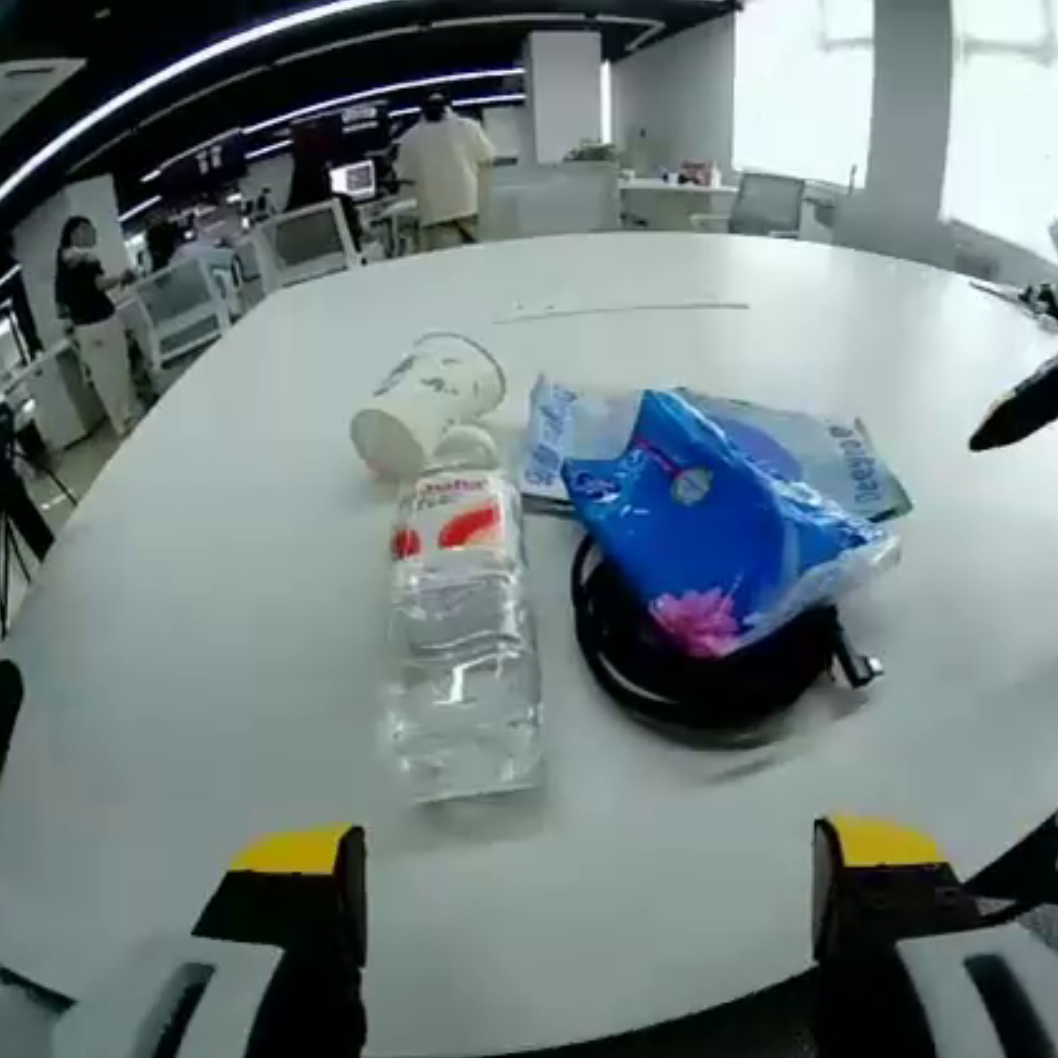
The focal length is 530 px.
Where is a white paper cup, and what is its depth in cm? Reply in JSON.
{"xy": [448, 380], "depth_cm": 27.9}
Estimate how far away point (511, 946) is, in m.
0.136
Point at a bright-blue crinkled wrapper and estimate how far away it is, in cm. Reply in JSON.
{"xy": [727, 549], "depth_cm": 19.9}
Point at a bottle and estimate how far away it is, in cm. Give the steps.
Position in the image: (463, 694)
Endpoints: (393, 613), (528, 613)
Apparent size = 528 - 393 = 135 px
Physical size ≈ 4.6 cm
Distance = focal length * physical size / apparent size = 530 * 4.6 / 135 = 18.1 cm
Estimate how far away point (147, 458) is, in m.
0.369
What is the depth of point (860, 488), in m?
0.261
